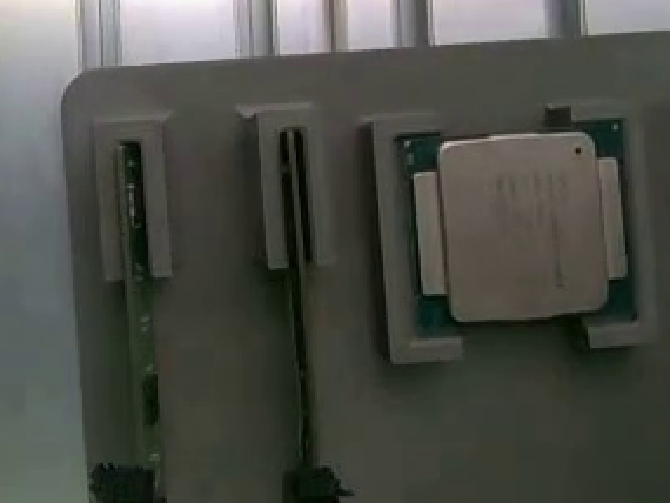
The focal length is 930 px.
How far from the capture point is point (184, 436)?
0.227 m

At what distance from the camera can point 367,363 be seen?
0.768 ft

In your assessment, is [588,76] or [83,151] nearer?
[83,151]

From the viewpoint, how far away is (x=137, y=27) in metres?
0.224

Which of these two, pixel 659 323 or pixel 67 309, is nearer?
pixel 67 309

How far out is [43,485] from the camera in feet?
0.744

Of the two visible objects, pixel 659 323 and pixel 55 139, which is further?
pixel 659 323

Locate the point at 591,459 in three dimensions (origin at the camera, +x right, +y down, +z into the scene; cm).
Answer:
(6.1, 5.0, 24.7)

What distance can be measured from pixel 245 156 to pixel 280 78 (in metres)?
0.021

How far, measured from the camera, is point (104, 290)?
22.3 cm

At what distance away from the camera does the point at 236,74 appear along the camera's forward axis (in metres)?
0.225

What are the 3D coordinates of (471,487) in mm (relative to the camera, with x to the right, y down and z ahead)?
(32, 57, 242)

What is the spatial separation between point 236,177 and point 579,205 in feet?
0.264

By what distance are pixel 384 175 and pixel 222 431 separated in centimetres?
7.3

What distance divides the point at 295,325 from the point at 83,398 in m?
0.056

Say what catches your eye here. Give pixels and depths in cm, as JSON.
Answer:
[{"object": "ram", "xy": [135, 309], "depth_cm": 20.0}, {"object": "grey holder plate", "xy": [224, 144], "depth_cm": 22.4}, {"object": "square silver processor chip", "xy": [511, 229], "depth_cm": 22.5}]

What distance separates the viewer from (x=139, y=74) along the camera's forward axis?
0.723ft

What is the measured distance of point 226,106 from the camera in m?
0.224
